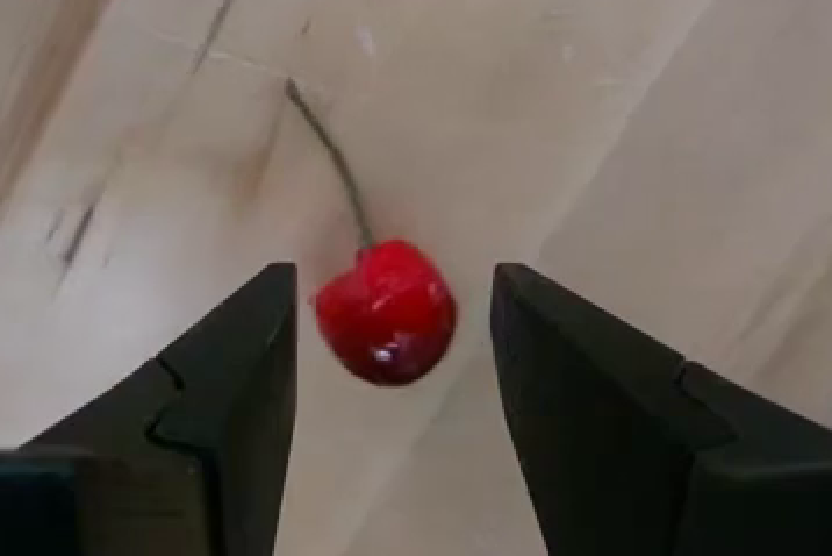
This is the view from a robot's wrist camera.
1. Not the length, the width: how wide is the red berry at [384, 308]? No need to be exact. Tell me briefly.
Probably around 2 cm.
